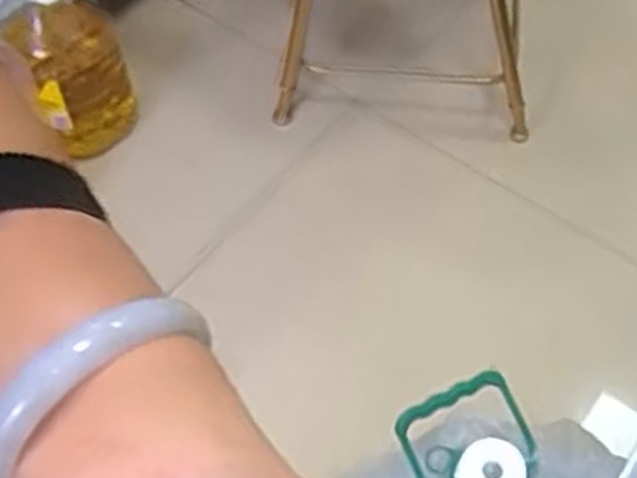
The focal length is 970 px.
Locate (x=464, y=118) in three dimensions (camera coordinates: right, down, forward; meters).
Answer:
(0.263, -0.218, 1.727)

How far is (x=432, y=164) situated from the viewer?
1693mm

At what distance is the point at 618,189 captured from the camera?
2.078 m

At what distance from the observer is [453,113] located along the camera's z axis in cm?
172.0

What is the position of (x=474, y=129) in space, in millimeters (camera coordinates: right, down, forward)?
(280, -198, 1727)

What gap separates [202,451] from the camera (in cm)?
24.0

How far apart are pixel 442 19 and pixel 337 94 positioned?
0.307 metres

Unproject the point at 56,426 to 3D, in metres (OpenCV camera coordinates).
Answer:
(-0.063, 0.045, 0.259)

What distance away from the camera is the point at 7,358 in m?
0.276

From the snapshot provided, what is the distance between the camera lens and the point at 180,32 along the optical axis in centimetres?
196.5

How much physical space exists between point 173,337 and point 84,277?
0.104 feet

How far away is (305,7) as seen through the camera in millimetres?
1839

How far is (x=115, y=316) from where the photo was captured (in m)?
0.267

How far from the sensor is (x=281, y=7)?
1846 millimetres

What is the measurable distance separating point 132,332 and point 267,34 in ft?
5.406

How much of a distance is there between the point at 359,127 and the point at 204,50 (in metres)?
0.377
